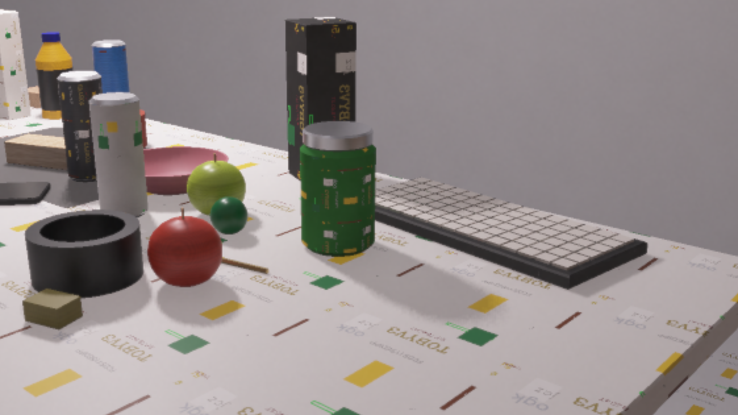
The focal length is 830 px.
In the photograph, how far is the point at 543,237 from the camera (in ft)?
2.706

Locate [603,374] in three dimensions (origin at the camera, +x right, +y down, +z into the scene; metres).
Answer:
(0.168, 0.120, 0.607)

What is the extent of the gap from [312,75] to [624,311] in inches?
18.40

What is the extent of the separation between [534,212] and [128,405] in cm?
49.9

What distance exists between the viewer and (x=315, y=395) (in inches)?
22.48

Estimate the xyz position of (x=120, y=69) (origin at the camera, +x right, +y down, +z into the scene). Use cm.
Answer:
(-39.8, -22.1, 131.8)

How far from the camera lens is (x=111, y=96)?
88.7 cm

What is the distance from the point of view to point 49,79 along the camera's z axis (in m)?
1.371

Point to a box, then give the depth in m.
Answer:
(319, 77), 0.997 m

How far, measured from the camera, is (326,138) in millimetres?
777

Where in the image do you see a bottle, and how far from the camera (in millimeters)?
(48, 73), 1368 millimeters

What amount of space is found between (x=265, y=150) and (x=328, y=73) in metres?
0.240

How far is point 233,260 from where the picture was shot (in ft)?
2.594

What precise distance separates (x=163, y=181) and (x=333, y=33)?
264 millimetres

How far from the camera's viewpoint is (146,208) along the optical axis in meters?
0.927

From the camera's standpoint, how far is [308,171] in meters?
0.795
